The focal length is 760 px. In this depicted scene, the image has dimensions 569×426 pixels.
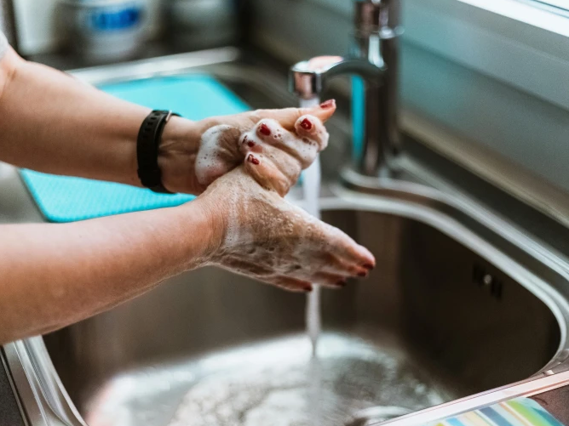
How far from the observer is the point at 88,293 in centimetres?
56

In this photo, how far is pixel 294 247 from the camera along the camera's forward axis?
718mm

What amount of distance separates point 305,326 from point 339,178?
213 mm

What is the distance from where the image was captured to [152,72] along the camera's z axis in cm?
143

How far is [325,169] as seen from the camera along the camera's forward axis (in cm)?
111

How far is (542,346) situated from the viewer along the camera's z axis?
0.79m

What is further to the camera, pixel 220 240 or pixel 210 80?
pixel 210 80

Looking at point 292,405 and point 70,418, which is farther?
point 292,405

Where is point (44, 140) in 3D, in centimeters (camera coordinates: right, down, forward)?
(-26, -8, 82)

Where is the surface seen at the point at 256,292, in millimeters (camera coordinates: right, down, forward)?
(-37, 107, 1020)

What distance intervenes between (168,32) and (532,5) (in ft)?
2.79

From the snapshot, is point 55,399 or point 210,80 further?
point 210,80

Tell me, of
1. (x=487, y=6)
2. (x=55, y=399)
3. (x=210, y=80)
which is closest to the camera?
(x=55, y=399)

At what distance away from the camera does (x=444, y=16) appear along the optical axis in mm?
1036

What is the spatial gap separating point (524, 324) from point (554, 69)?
291 mm

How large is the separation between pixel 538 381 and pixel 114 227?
1.23 feet

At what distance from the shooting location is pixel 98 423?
89 cm

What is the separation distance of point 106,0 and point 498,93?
2.57 feet

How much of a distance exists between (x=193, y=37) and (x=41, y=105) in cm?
72

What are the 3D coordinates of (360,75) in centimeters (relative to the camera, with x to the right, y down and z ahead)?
(10, -17, 96)

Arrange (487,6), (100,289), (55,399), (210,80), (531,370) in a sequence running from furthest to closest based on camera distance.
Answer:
(210,80) > (487,6) > (531,370) > (55,399) > (100,289)

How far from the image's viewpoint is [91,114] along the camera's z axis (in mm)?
826

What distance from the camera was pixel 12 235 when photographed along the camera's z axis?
21.4 inches
